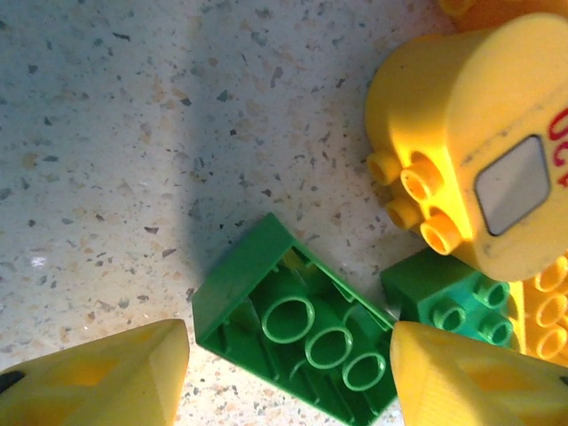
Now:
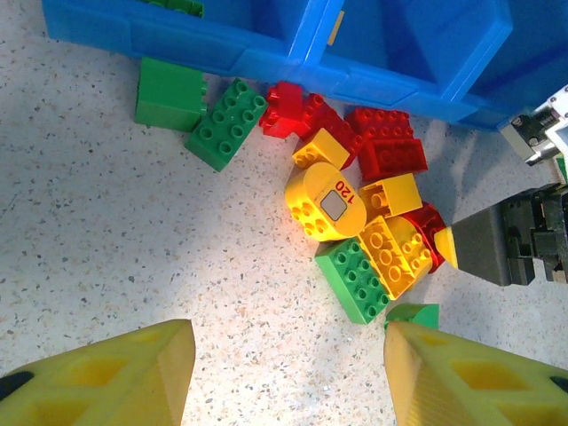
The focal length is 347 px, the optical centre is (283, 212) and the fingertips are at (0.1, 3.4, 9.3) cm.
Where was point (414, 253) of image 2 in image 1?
out of view
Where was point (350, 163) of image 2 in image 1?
out of view
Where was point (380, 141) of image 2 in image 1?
out of view
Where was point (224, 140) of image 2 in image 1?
out of view
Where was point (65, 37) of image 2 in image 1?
out of view
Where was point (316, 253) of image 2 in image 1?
[392, 261]
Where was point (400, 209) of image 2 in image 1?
out of view
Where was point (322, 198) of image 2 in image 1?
[491, 160]
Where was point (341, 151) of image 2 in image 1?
out of view
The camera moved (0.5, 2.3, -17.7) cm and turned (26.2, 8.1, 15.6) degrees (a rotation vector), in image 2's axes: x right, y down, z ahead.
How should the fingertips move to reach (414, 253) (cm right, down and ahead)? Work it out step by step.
Same point in image 1: out of view, so can't triangulate
Depth: about 30.2 cm
Right of the camera = (x - centre x) * depth / focal length = (414 - 283) * 30.2 / 347 = 11.4 cm
Down from the camera = (y - centre y) * depth / focal length = (253 - 212) * 30.2 / 347 = 3.6 cm
From the fingertips = (right, down, depth) - fingertips = (11.4, 3.6, 30.2) - (0.1, 3.4, 9.3) = (11.3, 0.2, 20.9) cm
Between the fingers? no
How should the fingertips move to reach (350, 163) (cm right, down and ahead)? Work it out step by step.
Same point in image 1: out of view, so can't triangulate
Depth: about 29.0 cm
Right of the camera = (x - centre x) * depth / focal length = (350 - 283) * 29.0 / 347 = 5.6 cm
Down from the camera = (y - centre y) * depth / focal length = (163 - 212) * 29.0 / 347 = -4.1 cm
From the fingertips = (right, down, depth) - fingertips = (5.6, -4.1, 29.0) - (0.1, 3.4, 9.3) = (5.5, -7.5, 19.7) cm
Between the fingers? no
